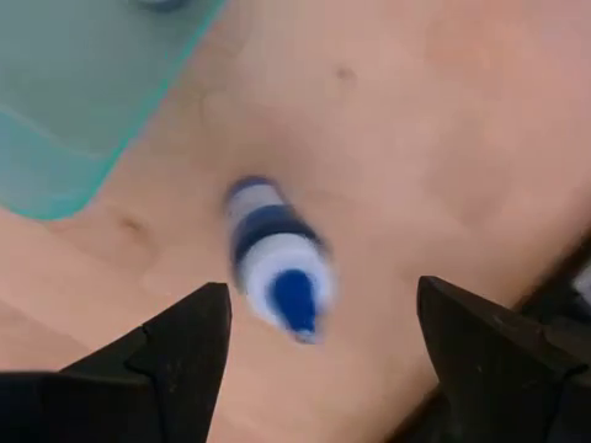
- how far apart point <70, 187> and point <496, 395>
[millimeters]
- Approximately 194 millimeters
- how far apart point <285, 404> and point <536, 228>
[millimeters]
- Approximately 202 millimeters
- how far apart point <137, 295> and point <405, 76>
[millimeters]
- Approximately 186 millimeters
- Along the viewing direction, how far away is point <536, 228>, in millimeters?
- Approximately 261 millimeters
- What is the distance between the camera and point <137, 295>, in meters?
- Approximately 0.217 meters
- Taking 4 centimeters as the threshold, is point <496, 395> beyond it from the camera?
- Yes
